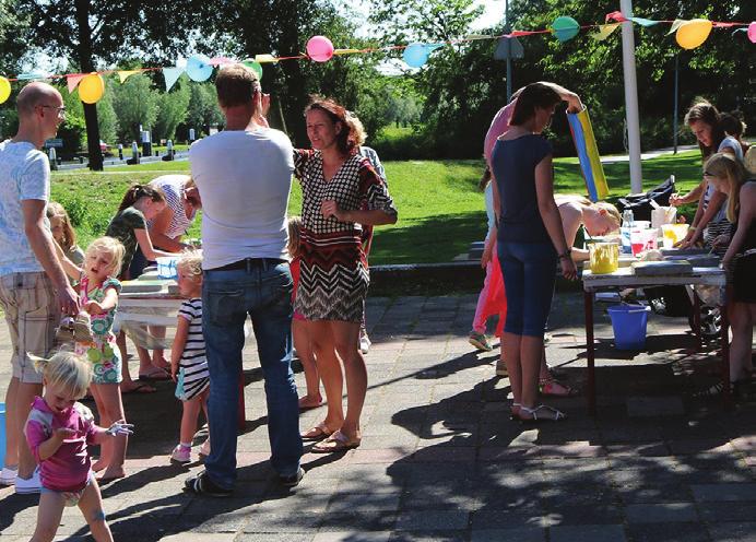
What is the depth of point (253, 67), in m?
9.695
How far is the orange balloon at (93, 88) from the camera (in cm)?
918.8
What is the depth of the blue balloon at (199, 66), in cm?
976.6
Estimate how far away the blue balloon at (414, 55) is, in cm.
1004.7
